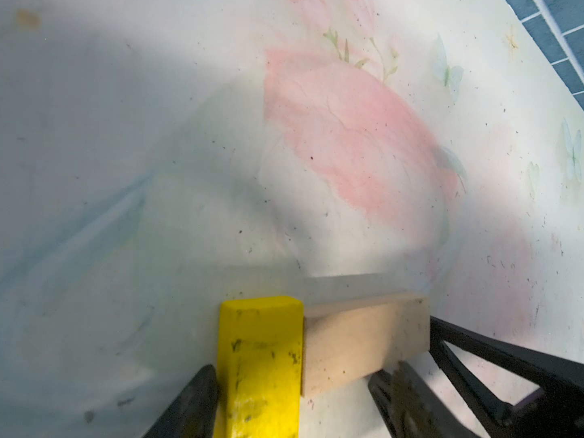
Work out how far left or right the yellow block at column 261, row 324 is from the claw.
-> 1.5 centimeters left
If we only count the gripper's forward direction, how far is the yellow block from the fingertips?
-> 0.6 centimeters
